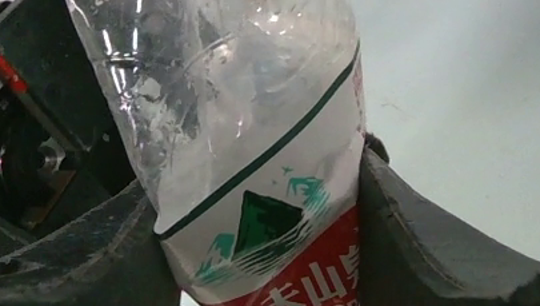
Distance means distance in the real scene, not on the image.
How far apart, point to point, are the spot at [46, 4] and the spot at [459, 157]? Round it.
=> Estimated: 37 cm.
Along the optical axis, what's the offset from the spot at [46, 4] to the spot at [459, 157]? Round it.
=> I'd say 29 cm.
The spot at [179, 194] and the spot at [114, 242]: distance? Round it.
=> Roughly 2 cm in a straight line.
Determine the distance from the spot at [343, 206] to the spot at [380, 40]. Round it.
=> Roughly 45 cm in a straight line.
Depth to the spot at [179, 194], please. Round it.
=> Approximately 11 cm.
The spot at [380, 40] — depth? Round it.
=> 55 cm, roughly.
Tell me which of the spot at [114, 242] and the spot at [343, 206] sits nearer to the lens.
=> The spot at [114, 242], by the look of it.
